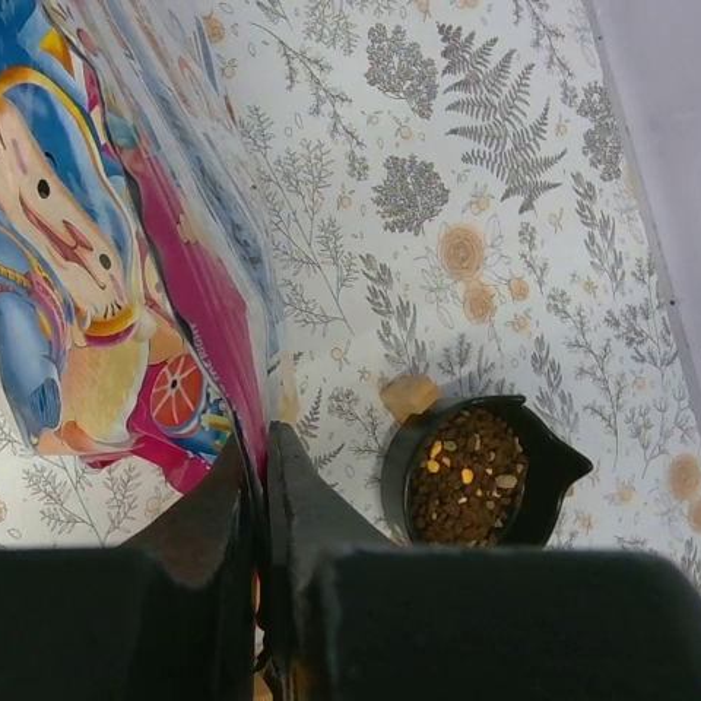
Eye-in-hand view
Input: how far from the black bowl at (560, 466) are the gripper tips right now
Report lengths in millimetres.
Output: 352 mm
